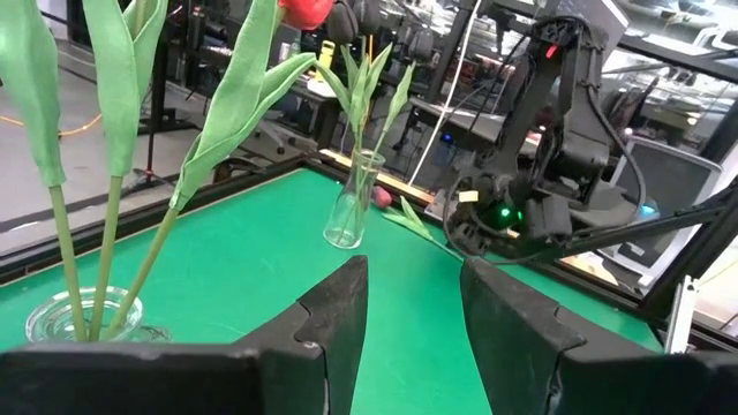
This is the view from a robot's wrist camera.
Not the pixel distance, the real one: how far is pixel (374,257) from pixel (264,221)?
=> 170 millimeters
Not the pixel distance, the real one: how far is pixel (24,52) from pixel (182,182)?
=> 74 millimeters
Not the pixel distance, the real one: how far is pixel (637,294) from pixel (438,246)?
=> 397 millimeters
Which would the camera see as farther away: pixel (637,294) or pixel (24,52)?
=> pixel (637,294)
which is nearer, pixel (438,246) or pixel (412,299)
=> pixel (412,299)
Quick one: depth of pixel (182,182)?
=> 169 millimeters
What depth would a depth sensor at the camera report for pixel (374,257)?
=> 562 millimeters
